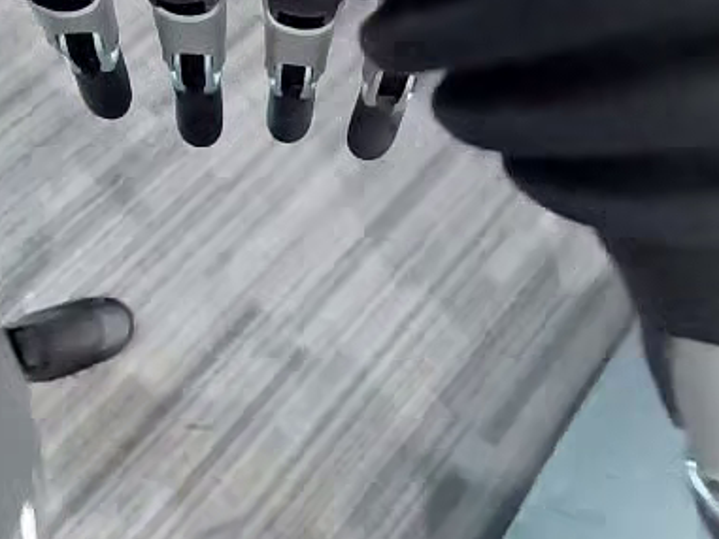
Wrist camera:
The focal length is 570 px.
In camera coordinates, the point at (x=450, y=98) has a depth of 7 cm.
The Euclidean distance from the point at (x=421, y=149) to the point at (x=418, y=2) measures 61 cm.
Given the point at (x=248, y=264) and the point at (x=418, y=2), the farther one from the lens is the point at (x=248, y=264).
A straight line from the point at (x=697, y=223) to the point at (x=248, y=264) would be 54 cm long.
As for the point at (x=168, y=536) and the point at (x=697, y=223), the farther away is the point at (x=168, y=536).
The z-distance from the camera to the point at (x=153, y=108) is 58 cm.
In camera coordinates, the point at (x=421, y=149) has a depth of 66 cm.
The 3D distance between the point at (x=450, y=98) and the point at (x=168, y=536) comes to 57 cm.
